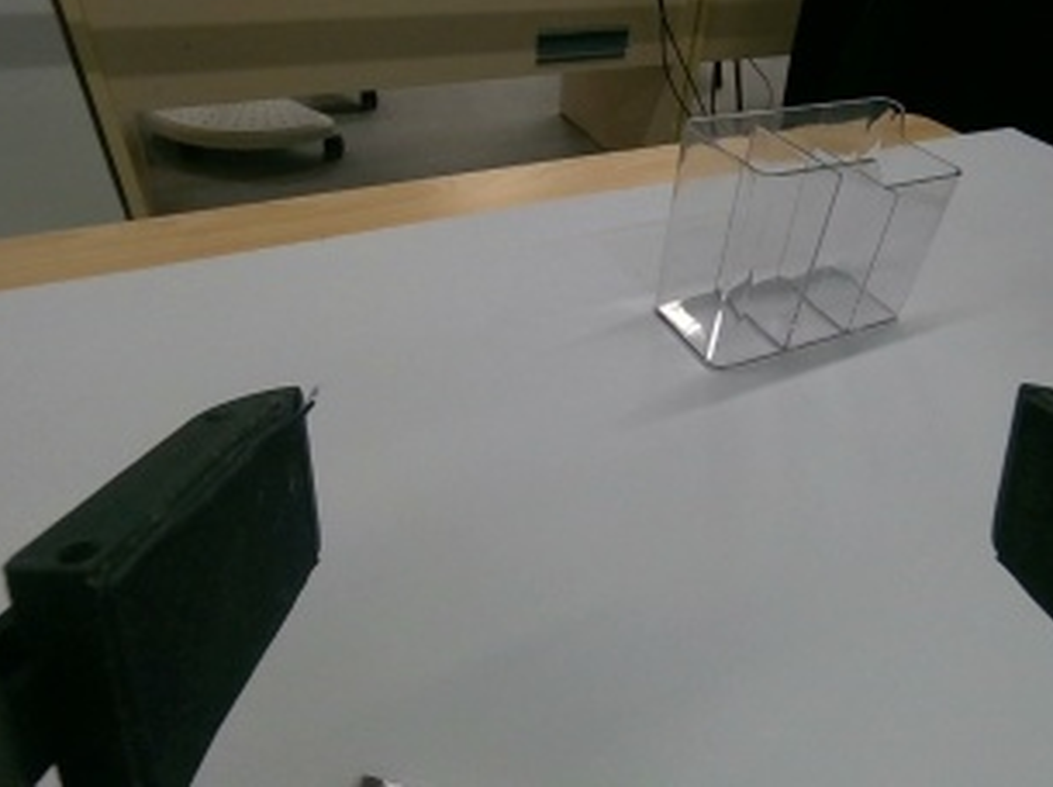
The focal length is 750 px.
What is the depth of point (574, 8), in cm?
150.3
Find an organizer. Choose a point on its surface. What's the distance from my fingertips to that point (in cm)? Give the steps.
Where the fingertips would meet: at (646, 414), depth ≈ 11.2 cm
Organizer: at (813, 198), depth ≈ 31.0 cm
Ahead = object depth − fingertip depth = 31.0 − 11.2 = 19.8 cm
Right of the fingertips ≈ 8.8 cm
Down from the fingertips ≈ -7.8 cm
Straight-line distance = √(ahead² + right² + down²) = √(19.8² + 8.8² + (-7.8)²) = 23.0 cm
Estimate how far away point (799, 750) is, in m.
0.218
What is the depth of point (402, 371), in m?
0.337
